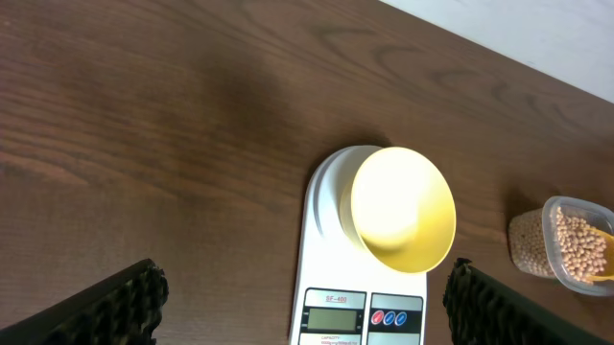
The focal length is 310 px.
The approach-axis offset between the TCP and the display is 135 millimeters.
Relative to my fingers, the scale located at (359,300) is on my right.
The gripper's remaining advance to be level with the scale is 154 millimeters.
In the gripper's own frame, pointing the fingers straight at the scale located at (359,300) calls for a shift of 51 millimeters to the right and 181 millimeters down.
